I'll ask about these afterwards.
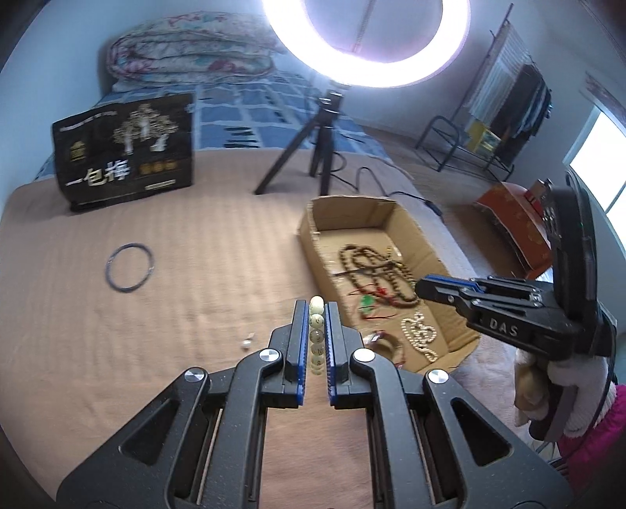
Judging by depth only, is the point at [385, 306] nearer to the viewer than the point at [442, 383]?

no

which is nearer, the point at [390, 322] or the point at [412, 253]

point at [390, 322]

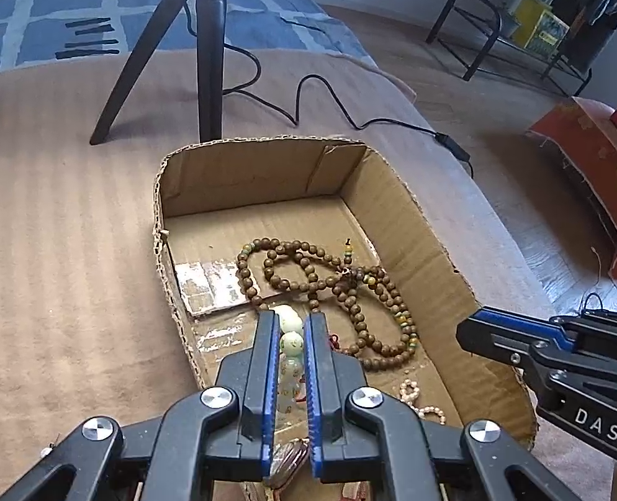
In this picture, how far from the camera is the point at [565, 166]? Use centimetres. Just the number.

132.3

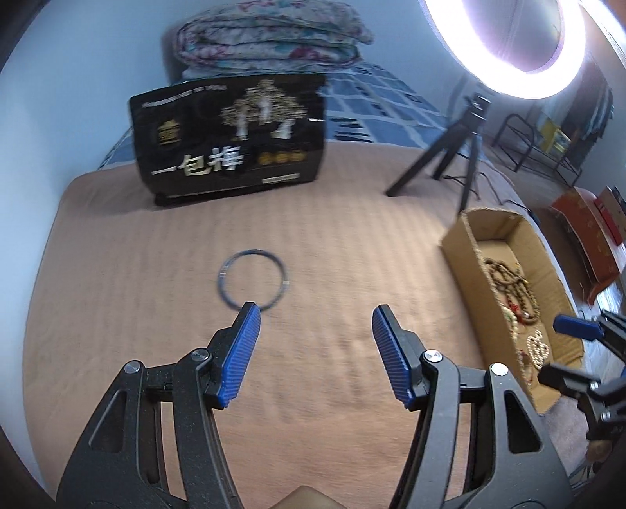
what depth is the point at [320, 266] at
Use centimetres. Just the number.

25.8

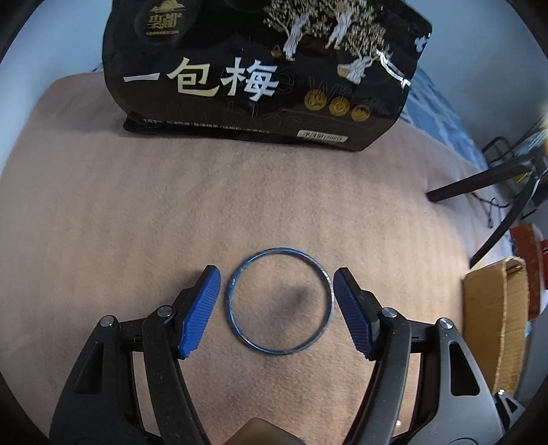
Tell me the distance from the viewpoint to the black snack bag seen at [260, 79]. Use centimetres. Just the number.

12.1

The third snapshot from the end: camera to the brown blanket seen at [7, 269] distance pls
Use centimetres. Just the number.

19.8

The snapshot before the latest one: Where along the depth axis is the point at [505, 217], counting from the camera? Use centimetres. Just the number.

27.4

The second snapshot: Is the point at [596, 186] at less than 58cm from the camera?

no

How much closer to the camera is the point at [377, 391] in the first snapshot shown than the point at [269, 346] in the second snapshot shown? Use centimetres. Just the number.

4.0

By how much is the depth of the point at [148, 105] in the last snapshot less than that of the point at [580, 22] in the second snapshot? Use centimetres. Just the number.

140.2

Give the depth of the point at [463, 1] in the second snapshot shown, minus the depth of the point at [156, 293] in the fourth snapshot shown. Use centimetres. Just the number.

144.3

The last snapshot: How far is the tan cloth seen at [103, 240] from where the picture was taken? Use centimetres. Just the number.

11.0

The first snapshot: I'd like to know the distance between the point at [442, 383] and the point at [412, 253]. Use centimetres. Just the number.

31.9

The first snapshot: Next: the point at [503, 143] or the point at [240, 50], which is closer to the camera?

point at [240, 50]

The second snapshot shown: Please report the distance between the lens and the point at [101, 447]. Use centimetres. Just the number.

6.0

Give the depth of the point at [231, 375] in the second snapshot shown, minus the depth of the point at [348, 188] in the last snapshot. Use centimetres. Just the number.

-8.4

